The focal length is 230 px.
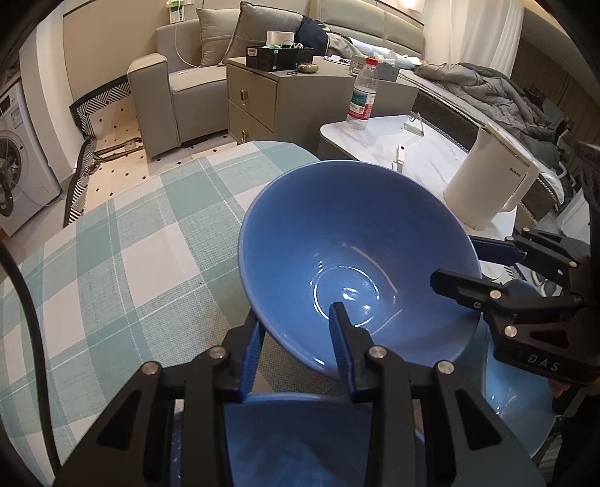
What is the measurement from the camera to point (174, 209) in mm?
240

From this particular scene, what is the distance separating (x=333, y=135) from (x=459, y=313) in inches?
21.37

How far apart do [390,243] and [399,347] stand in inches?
3.64

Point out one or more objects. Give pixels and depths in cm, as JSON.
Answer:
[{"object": "large blue bowl", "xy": [356, 262], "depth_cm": 20.4}, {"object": "checked tablecloth", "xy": [131, 244], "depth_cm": 20.8}, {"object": "white kettle", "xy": [488, 180], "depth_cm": 33.6}, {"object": "sofa", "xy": [180, 75], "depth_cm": 89.7}, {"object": "cabinet", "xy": [270, 94], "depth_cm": 53.1}]

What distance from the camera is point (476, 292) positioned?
4.20 inches

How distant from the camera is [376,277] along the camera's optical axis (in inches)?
7.88

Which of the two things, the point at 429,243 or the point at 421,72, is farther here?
the point at 421,72

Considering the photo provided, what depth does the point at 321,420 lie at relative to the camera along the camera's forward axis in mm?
90

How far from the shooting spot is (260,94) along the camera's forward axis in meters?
0.57

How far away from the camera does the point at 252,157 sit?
12.08 inches

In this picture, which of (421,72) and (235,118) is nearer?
(235,118)

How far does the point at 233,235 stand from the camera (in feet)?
0.75

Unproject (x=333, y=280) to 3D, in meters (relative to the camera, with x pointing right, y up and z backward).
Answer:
(0.031, -0.027, -0.197)

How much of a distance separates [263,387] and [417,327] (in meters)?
0.13

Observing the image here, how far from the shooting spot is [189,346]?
0.16 m

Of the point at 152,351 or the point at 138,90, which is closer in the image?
the point at 152,351

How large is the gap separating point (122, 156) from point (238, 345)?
149.7cm

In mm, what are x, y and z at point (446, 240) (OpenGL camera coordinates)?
(122, 6, -161)
